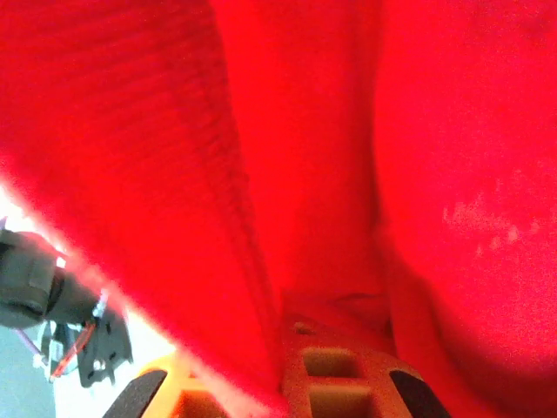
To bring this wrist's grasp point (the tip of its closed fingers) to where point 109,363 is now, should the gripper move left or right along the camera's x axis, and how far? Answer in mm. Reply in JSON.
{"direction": "left", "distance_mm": 191}

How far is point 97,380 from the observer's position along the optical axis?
0.386 meters

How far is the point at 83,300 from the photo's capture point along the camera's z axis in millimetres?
403

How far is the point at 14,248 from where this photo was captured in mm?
339

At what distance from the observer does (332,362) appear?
0.239 feet

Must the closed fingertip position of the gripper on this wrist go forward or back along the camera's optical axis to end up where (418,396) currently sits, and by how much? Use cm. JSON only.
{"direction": "back", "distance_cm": 3.8}

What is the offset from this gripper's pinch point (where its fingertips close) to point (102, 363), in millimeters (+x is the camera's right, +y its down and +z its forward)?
(-201, 146, 297)

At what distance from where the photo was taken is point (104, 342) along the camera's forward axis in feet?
1.322

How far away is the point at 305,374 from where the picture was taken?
2.47 inches

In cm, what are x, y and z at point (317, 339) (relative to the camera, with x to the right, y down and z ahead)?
(0.9, 2.9, 7.6)

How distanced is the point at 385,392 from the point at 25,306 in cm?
39.7

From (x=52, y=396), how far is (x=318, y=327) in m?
0.495

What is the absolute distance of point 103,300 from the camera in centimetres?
42.6

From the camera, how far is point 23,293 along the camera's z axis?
1.082ft

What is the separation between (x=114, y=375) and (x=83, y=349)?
6.1 centimetres

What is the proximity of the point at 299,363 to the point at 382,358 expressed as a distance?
1.7 cm

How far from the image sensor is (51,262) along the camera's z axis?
365 millimetres

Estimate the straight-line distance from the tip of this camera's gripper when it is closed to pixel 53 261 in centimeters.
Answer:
36.7

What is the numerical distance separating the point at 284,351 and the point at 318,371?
0.010 meters

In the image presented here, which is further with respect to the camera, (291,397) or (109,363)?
(109,363)

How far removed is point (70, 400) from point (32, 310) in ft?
0.453

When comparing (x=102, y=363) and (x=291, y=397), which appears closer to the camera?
(x=291, y=397)

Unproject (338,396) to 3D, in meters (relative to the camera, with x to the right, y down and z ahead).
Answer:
(0.011, 0.033, 0.059)

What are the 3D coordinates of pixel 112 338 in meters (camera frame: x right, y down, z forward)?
(-0.192, 0.154, 0.400)

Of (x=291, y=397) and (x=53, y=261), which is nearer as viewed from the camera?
(x=291, y=397)
